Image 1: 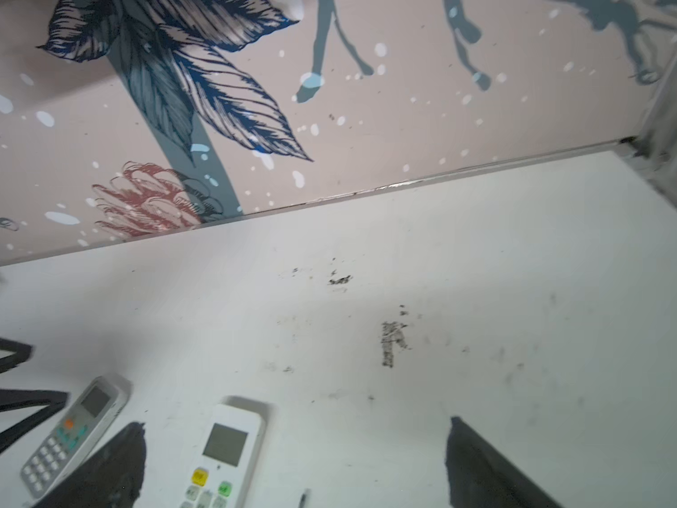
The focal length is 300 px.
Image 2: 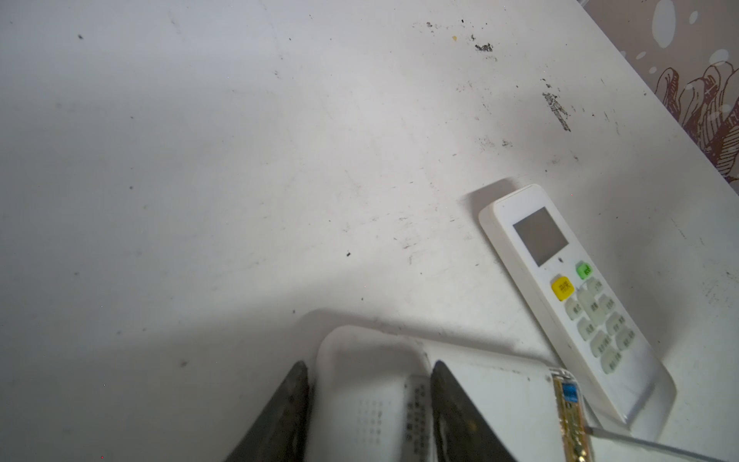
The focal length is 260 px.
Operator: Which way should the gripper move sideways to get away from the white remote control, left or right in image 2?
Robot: Left.
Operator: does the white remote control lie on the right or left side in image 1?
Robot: Left.
